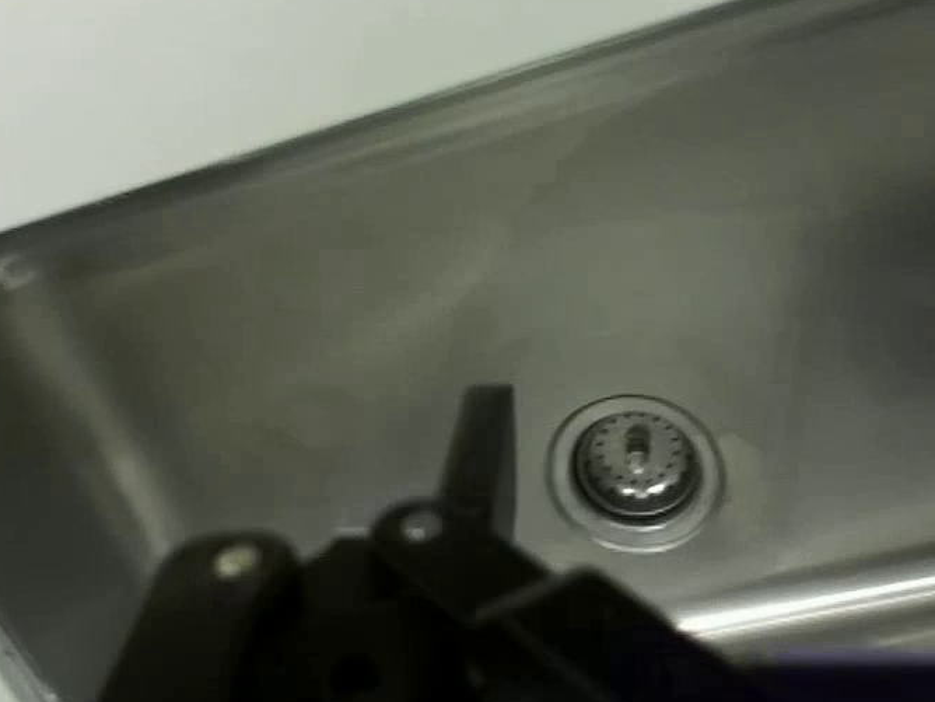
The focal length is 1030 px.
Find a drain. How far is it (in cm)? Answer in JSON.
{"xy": [634, 461], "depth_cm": 68.0}
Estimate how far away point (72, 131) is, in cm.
49.8
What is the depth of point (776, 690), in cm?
8.8
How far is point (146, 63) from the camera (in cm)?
47.9
